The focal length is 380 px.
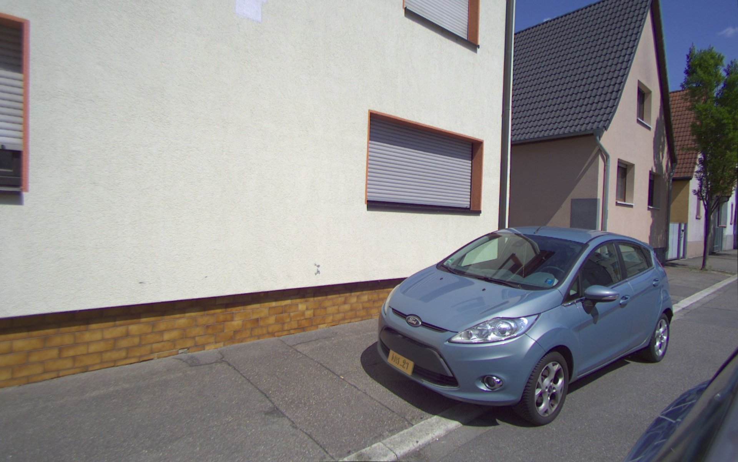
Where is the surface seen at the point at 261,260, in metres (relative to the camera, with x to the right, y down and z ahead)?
(-1.16, 0.37, 4.32)

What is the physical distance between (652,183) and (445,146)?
11.9 meters

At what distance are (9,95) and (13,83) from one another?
10 centimetres

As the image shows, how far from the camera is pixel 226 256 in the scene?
4.08m

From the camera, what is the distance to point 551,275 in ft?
14.9

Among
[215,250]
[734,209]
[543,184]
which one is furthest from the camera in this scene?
[734,209]

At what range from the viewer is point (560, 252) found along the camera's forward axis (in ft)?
17.5

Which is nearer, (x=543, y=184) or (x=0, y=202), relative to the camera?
(x=0, y=202)

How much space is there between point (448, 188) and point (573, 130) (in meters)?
6.65

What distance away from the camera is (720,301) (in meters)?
8.15

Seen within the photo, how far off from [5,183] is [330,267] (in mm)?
3187

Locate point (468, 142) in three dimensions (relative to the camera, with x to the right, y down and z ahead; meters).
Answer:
(1.90, -1.46, 6.91)

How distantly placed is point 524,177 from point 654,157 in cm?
583

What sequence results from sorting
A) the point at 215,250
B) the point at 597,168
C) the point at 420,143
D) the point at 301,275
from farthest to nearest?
the point at 597,168 > the point at 420,143 > the point at 301,275 > the point at 215,250

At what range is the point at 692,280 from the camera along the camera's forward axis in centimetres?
1110

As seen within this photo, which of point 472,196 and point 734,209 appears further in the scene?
point 734,209

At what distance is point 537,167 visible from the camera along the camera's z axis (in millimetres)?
12099

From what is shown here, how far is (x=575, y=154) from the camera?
11.2 metres

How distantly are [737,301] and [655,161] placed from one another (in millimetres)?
7676

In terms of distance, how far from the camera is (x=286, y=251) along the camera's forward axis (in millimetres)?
4521

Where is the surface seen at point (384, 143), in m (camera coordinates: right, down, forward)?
(0.30, -1.19, 5.65)

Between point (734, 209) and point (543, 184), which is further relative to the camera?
point (734, 209)

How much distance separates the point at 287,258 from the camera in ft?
14.8
